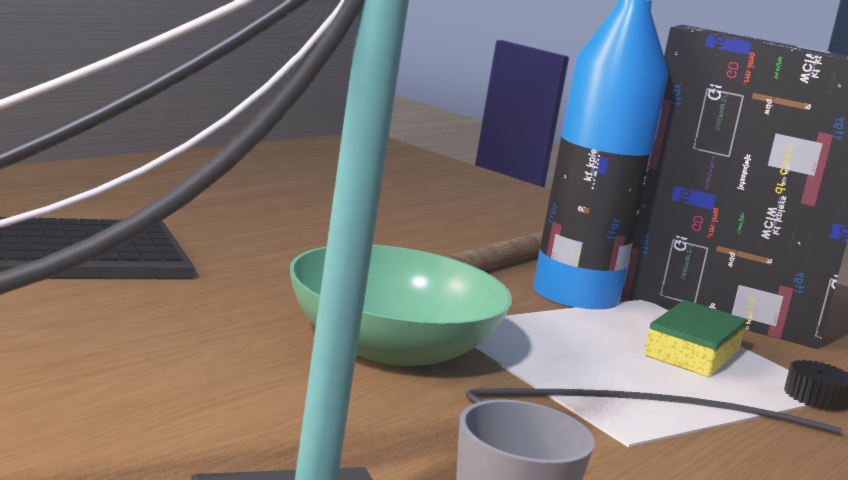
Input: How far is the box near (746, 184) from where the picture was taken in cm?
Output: 113.7 cm.
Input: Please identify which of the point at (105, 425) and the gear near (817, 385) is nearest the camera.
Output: The point at (105, 425).
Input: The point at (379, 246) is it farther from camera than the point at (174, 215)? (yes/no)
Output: No.
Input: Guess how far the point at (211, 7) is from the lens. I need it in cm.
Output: 148.3 cm.
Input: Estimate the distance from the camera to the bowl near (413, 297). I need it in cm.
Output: 104.4 cm.
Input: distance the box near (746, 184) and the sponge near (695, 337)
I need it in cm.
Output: 19.6 cm.
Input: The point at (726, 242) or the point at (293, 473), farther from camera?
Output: The point at (726, 242).
